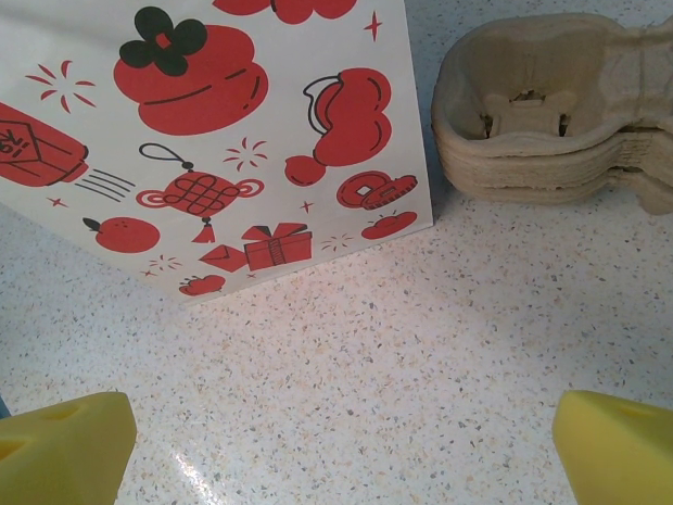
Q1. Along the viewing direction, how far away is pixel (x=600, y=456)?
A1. 7.8 centimetres.

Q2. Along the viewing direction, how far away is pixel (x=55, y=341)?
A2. 36.8 centimetres.

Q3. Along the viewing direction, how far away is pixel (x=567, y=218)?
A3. 29.5 centimetres.

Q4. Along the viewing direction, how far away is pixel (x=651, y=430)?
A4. 7.0 centimetres.

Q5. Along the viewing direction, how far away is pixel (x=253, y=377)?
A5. 30.7 centimetres.

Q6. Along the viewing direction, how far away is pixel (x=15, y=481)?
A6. 6.1 centimetres.

